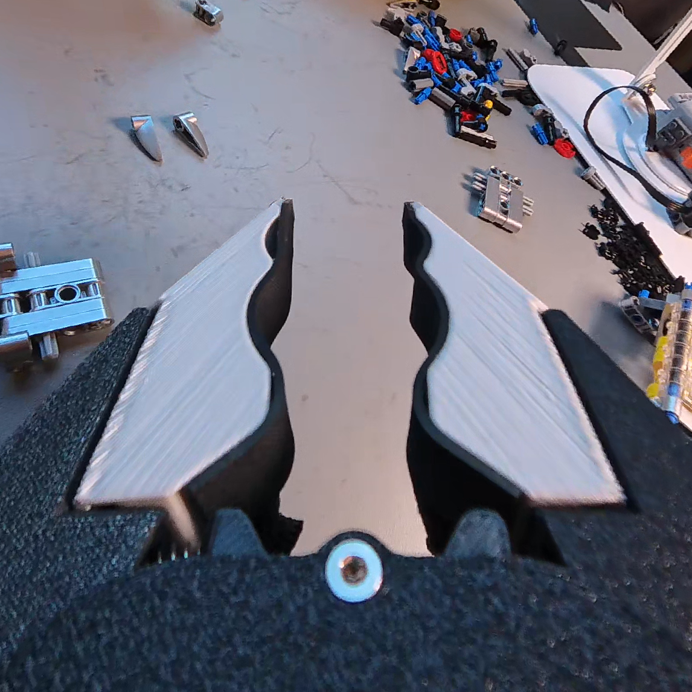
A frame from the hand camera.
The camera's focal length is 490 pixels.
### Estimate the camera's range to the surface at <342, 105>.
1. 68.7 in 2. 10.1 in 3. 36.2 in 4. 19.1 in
2. 10.1 in

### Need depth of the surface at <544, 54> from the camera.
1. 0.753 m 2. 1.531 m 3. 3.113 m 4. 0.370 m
4. 0.370 m

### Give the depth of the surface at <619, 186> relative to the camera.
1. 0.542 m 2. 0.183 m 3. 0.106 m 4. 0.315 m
4. 0.315 m

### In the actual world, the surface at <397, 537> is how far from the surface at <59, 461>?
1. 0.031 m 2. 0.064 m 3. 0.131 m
3. 0.131 m

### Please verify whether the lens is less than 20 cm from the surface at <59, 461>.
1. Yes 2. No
1. Yes

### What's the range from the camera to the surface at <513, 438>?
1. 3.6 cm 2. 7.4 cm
2. 7.4 cm

